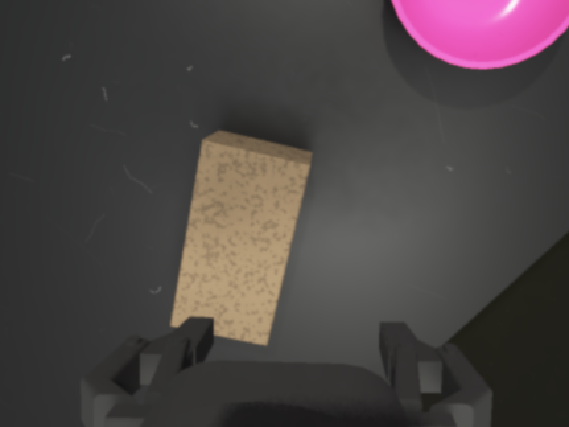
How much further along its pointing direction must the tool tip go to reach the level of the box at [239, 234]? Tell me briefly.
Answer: Approximately 53 millimeters.
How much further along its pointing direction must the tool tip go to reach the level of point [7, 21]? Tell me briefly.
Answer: Approximately 66 millimeters.
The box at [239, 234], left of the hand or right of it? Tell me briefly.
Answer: Left, as far as I can tell.
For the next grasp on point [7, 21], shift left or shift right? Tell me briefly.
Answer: Should be left.
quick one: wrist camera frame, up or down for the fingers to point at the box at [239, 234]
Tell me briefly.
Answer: Nudge it up.
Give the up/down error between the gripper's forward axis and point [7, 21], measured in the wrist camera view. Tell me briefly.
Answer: It's 141 millimeters up.
